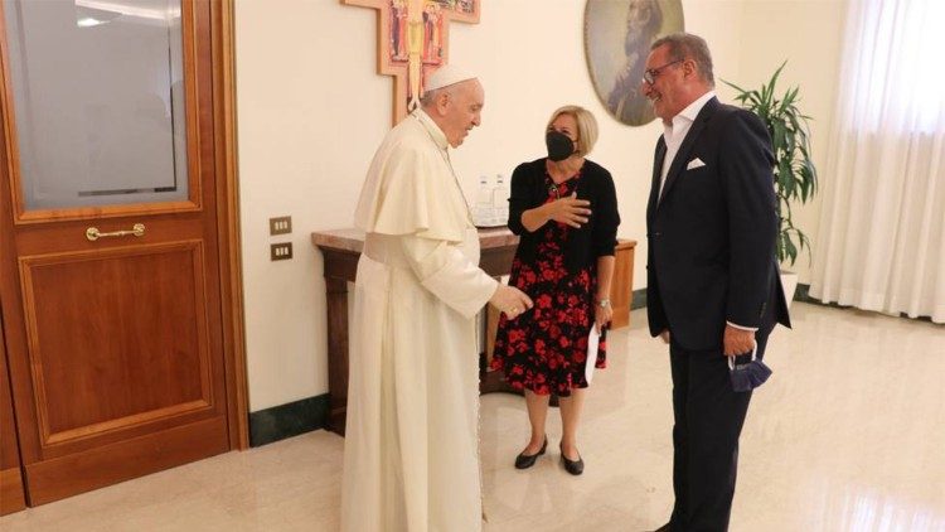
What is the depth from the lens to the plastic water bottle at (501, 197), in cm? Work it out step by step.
Edge pixels: (501, 174), (499, 225)
Actual size across the line of sight ≈ 27.5 cm
Size in pixels = √((501 - 499)² + (225 - 174)²) = 51 px
Focal length ≈ 700 px
Depth = focal length · actual size / size in pixels = 700 · 27.5 / 51 = 377.5 cm
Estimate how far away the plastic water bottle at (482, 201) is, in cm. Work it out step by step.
Edge pixels: (483, 175), (482, 227)
Actual size across the line of sight ≈ 25.6 cm
Size in pixels = √((483 - 482)² + (227 - 175)²) = 52 px
Depth = focal length · actual size / size in pixels = 700 · 25.6 / 52 = 344.6 cm
